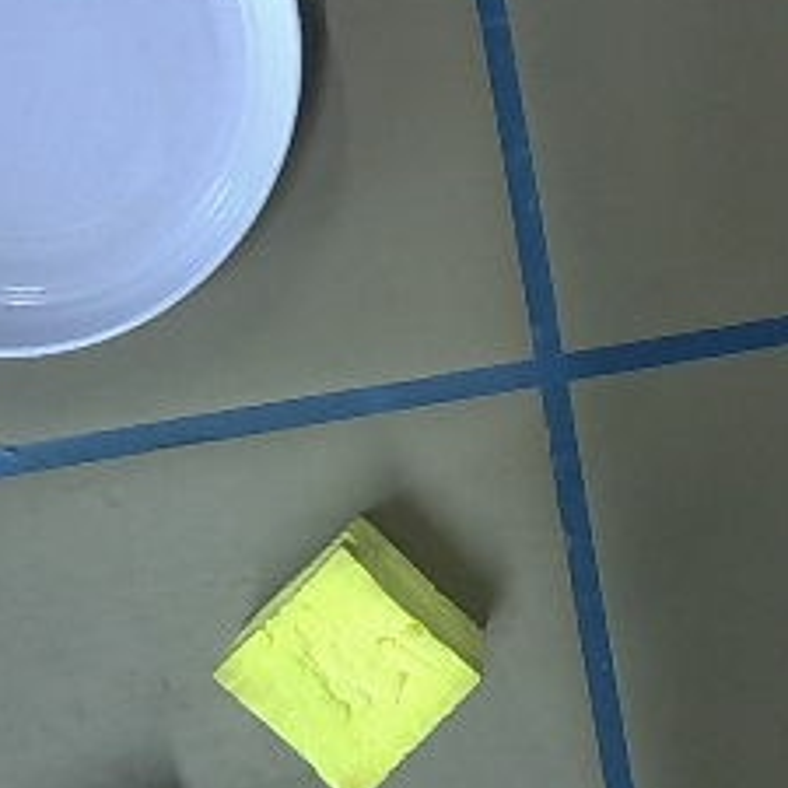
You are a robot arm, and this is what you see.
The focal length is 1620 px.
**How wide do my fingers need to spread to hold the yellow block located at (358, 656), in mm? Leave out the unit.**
66

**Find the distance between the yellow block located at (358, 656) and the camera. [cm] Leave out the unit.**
51.0

